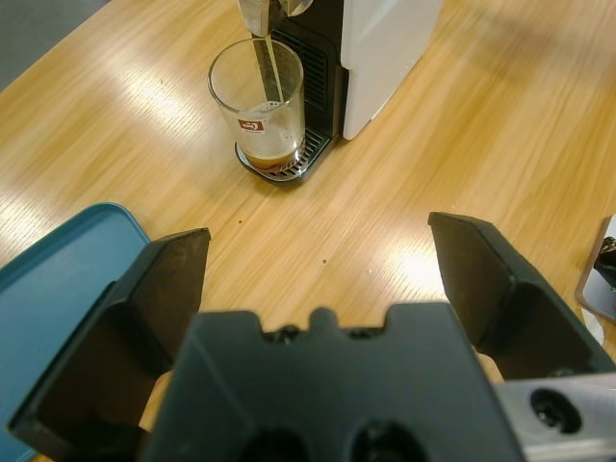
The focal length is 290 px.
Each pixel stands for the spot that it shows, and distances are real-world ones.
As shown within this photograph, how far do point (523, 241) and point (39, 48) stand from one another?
2.281 m

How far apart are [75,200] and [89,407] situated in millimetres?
332

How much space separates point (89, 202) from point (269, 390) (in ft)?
1.172

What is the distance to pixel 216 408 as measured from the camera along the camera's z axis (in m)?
0.043

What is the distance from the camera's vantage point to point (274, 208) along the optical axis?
302 millimetres

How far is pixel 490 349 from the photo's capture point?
0.086 m

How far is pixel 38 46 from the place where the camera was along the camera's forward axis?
143.6cm

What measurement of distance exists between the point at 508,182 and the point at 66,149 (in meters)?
0.497

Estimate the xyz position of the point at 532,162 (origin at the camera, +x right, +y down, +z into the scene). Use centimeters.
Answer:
(24.3, -9.7, 31.5)

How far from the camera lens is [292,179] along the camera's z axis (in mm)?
283

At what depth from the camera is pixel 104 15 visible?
38.5 cm

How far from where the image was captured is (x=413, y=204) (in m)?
0.301

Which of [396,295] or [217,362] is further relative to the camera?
[396,295]

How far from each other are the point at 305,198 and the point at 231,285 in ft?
0.384

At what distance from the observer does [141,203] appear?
11.96 inches

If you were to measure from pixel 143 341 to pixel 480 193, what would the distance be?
32.9 cm

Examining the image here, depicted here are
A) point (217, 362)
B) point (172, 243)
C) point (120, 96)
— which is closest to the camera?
point (217, 362)

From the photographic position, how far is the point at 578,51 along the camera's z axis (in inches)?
14.32

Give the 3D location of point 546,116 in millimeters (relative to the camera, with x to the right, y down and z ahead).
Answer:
(274, -157, 332)

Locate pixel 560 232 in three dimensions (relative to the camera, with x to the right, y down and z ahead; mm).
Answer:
(254, -18, 291)

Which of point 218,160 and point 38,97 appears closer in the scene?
point 218,160

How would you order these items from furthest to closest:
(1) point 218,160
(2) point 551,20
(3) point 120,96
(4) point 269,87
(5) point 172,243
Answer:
(2) point 551,20
(3) point 120,96
(1) point 218,160
(4) point 269,87
(5) point 172,243
